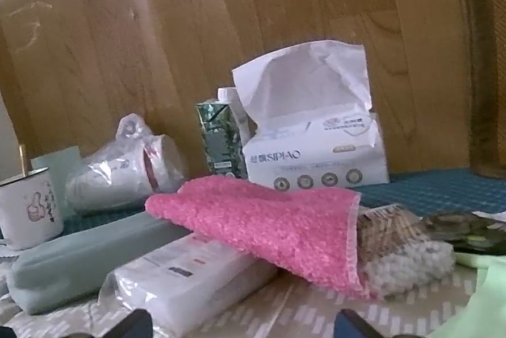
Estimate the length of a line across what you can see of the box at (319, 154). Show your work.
Actual size ≈ 13.9 cm
Endpoints: (247, 165), (383, 146)
Size in the image = √((383 − 247)² + (165 − 146)²) = 137 px
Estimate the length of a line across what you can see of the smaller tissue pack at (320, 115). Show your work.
Actual size ≈ 11.9 cm
Endpoints: (257, 124), (371, 109)
Size in the image = √((371 − 257)² + (124 − 109)²) = 115 px
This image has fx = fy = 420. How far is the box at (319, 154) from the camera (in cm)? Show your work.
Depth = focal length × actual size / size in the image = 420 × 13.9 / 137 = 42.6 cm
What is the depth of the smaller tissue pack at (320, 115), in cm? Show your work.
Depth = focal length × actual size / size in the image = 420 × 11.9 / 115 = 43.5 cm
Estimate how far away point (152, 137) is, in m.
0.506
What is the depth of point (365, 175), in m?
0.393
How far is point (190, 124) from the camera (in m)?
0.554
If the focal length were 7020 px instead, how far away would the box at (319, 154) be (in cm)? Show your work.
Depth = focal length × actual size / size in the image = 7020 × 13.9 / 137 = 712.2 cm
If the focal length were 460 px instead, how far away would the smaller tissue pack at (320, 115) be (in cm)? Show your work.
Depth = focal length × actual size / size in the image = 460 × 11.9 / 115 = 47.6 cm
